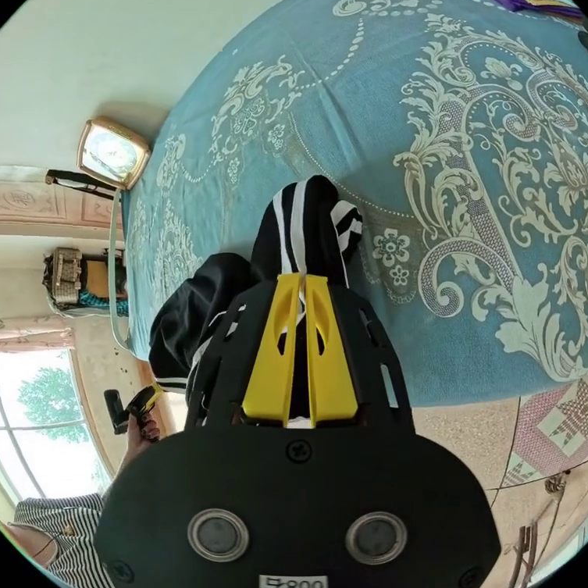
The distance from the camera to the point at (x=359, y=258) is 9 inches.
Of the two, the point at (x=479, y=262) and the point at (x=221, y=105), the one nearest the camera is the point at (x=479, y=262).
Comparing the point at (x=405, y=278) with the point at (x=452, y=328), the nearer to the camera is the point at (x=452, y=328).
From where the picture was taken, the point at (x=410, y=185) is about 7 inches away.
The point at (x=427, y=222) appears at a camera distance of 7 inches.
